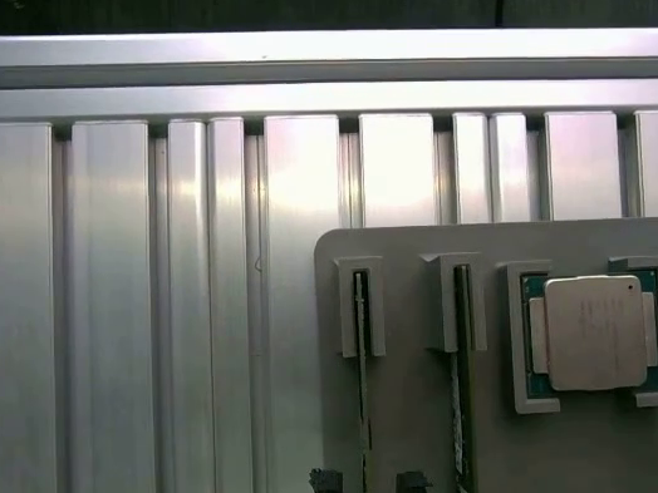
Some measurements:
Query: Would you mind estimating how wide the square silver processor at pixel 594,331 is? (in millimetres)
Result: Around 37 millimetres
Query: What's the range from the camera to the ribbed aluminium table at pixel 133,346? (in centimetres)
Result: Around 19.9 centimetres
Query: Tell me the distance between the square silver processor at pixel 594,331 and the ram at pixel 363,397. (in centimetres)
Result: Around 9.1 centimetres
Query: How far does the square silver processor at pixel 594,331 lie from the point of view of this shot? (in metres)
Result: Around 0.185 metres
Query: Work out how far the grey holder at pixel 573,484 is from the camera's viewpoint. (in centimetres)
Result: Around 19.6 centimetres
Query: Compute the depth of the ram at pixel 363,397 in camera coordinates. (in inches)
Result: Around 6.9 inches
